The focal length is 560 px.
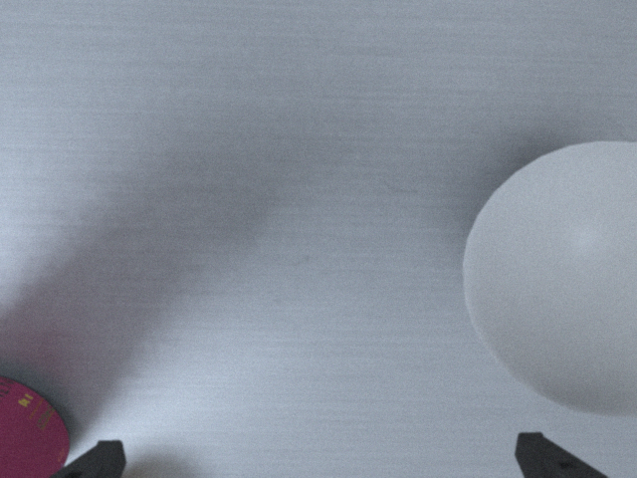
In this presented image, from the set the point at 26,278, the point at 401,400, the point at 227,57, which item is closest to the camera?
the point at 227,57

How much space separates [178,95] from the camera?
0.495 ft

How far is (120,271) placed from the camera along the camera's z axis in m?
0.17

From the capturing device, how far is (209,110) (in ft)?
0.50

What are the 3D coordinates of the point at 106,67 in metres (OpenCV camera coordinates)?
(-0.056, -0.046, 0.148)

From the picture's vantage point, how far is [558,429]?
0.20 meters

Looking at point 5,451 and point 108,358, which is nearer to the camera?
point 5,451

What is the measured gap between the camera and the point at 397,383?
0.19m

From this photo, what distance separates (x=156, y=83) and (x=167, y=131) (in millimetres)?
13

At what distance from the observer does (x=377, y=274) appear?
174 millimetres

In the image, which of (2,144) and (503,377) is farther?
(503,377)

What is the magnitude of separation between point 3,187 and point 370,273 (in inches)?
4.37

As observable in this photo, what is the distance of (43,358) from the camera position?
18.4 cm

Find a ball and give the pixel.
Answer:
(561, 277)

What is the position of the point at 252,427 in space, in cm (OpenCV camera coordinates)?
(-2.4, 6.7, 19.7)

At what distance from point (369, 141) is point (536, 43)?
0.167 feet

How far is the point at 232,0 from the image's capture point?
0.465 feet

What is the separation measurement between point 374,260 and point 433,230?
0.066 feet
